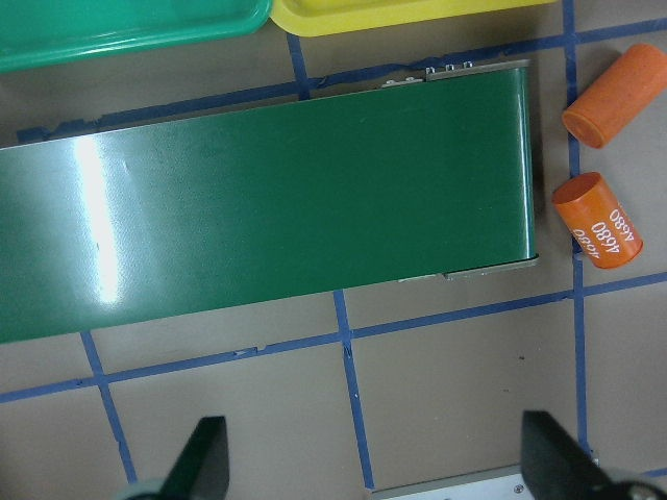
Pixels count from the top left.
Of pixel x=183, y=49 and pixel x=145, y=461, which sits deeper in the scene?
Pixel x=145, y=461
Along the viewing direction, how far away is pixel x=2, y=439?
Roughly 49.0 centimeters
At what distance from the camera does pixel x=280, y=199 appear?
Roughly 37.4 centimeters
Q: distance between pixel x=280, y=199 and pixel x=205, y=275?
Roughly 8.6 centimeters
